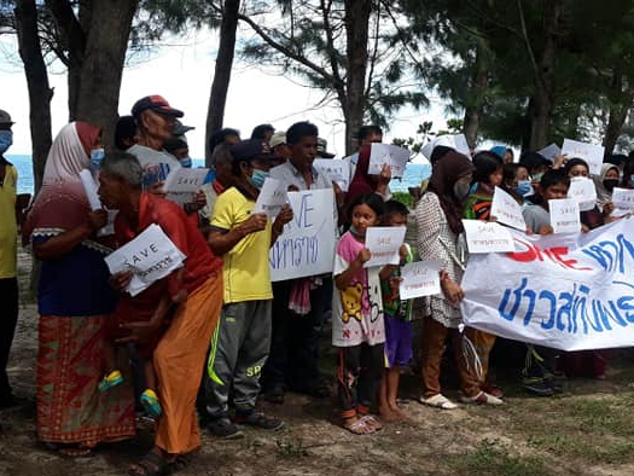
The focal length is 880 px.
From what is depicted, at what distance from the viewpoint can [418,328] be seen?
8.61 metres

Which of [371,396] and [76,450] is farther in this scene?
[371,396]

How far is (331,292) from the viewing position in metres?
6.66

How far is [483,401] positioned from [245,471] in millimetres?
2092

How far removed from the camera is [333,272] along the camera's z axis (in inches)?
220

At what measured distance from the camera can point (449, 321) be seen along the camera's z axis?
236 inches

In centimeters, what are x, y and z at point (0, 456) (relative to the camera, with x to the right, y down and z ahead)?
(-167, 115, 471)

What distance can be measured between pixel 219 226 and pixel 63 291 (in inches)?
37.6

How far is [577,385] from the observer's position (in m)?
6.86

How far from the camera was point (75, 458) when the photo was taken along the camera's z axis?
474 centimetres

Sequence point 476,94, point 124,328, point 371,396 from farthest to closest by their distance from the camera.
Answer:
point 476,94, point 371,396, point 124,328

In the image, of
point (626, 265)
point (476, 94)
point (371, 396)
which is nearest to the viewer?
point (371, 396)

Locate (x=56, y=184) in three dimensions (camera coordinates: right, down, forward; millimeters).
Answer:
(-1367, -282, 4586)

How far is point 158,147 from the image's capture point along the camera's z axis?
16.4ft

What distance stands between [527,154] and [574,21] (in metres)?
3.65

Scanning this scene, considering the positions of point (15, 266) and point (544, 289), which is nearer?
point (15, 266)

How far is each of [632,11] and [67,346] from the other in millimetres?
8097

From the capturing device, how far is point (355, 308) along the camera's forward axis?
17.7ft

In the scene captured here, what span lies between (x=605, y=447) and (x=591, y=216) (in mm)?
2311

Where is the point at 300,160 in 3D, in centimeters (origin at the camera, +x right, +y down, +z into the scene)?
(-12, -53, 597)

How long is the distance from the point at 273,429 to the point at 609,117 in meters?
14.8

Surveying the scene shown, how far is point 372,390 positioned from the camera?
5643 millimetres

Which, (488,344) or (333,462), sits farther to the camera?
(488,344)
